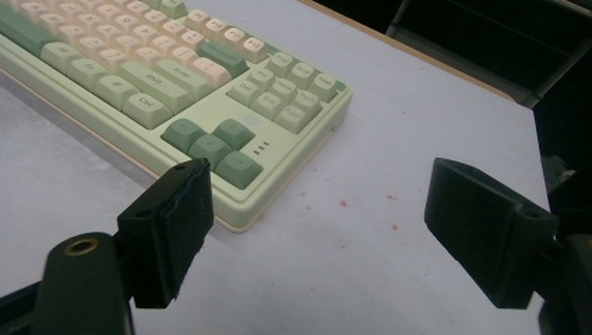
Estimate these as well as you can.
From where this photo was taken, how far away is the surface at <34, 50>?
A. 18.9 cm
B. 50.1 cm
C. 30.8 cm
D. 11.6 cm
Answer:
A
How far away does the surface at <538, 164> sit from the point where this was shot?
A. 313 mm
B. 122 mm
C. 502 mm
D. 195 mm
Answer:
A
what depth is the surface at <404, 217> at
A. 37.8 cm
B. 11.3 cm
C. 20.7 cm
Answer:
C
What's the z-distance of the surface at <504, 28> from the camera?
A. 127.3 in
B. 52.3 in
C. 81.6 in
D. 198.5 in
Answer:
B
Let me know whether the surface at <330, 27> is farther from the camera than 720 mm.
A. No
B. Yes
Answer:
A
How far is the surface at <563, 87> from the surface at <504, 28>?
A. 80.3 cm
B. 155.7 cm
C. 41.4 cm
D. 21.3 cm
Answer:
C
